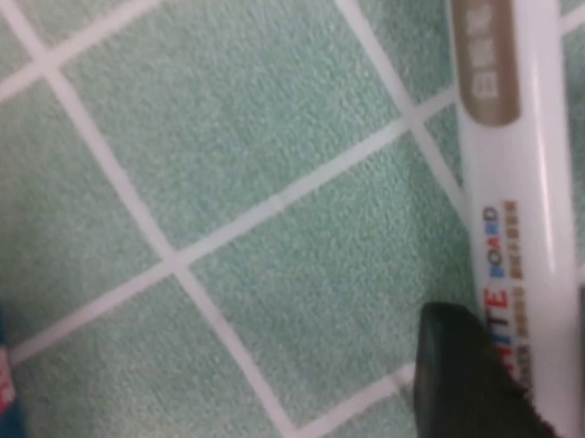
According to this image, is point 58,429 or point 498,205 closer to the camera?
point 498,205

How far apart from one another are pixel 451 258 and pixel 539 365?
0.081 ft

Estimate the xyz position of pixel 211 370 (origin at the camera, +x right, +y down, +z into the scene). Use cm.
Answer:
(-1.5, 2.7, 12.2)

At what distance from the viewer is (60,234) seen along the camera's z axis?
0.12 m

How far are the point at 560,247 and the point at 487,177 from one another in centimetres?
1.5

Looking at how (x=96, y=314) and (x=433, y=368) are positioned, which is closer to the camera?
(x=433, y=368)

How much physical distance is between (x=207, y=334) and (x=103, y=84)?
0.05 metres

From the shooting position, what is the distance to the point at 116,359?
4.80 inches

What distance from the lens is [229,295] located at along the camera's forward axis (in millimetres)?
120

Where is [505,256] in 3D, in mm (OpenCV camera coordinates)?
(31, 6, 101)

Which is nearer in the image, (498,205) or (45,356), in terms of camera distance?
(498,205)

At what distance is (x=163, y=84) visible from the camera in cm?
11.5

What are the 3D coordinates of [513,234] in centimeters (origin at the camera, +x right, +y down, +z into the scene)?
(3.2, 0.2, 9.9)

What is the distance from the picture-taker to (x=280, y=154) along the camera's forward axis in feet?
0.38

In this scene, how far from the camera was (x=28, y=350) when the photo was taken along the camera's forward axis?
4.77 inches

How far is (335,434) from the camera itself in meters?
0.12

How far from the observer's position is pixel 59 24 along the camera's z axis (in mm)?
113

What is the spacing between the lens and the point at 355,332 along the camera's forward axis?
0.12 meters

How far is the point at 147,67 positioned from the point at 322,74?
3.0cm

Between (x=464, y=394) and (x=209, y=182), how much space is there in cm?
5.7

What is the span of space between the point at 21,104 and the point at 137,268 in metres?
0.03
